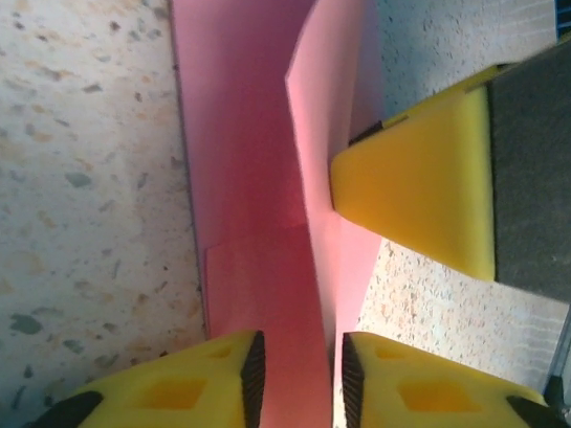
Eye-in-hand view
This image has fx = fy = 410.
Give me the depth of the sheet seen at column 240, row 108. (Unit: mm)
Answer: 103 mm
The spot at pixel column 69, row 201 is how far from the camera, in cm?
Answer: 7.6 cm
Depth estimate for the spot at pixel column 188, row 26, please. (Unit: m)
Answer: 0.092 m
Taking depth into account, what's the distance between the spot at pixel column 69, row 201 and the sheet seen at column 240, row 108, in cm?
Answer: 4.6 cm
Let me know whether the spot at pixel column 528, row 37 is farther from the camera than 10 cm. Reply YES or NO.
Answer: YES
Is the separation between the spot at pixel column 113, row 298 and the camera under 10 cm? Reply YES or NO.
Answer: YES
